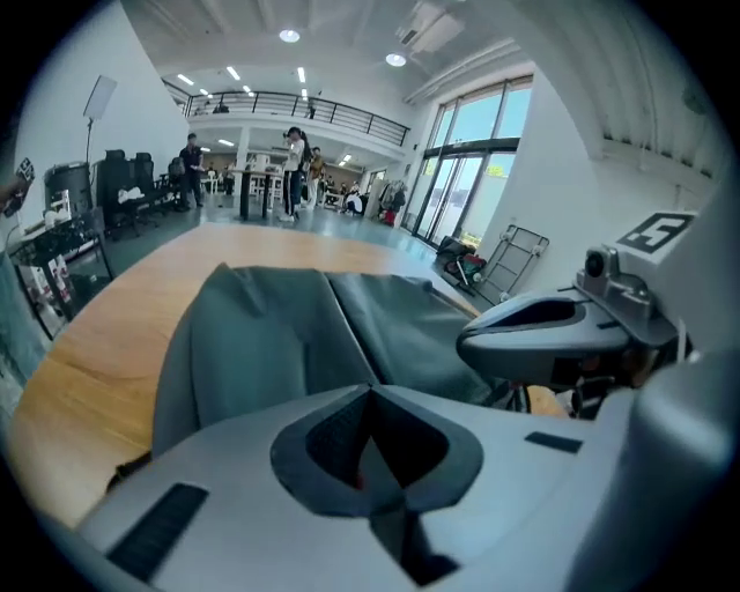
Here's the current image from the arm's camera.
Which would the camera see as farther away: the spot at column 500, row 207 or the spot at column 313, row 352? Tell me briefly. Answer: The spot at column 500, row 207 lies farther out.
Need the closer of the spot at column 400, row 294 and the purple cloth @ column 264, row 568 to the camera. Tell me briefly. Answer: I don't see any purple cloth in this image.
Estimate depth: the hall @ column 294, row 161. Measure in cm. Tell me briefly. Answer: Estimated at 218 centimeters.
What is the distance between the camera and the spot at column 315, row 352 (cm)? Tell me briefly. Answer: 18 centimeters, roughly.
